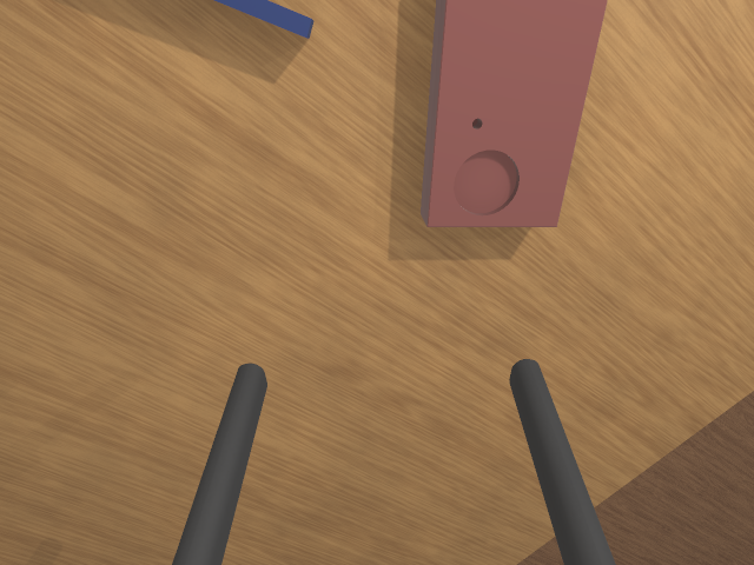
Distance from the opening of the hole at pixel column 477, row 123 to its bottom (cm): 0.9
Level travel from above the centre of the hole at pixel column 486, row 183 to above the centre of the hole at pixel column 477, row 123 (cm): 3.1
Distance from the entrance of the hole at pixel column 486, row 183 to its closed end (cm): 0.4
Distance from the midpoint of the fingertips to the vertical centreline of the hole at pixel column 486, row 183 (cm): 6.7
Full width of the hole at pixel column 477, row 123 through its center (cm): 0.5
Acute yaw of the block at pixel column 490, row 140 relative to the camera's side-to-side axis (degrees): 88
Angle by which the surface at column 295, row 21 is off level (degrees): 0
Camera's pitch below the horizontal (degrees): 62
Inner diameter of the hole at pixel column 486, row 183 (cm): 3.5
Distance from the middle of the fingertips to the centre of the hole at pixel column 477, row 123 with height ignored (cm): 7.6
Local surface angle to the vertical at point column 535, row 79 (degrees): 90
